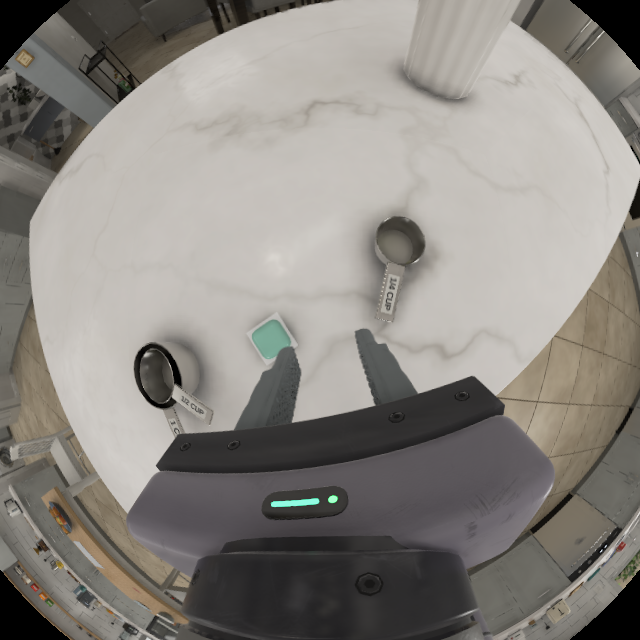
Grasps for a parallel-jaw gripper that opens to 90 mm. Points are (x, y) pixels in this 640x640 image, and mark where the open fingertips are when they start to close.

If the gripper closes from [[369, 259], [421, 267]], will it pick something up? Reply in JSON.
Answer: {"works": true}

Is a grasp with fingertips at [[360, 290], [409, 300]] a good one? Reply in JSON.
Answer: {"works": true}

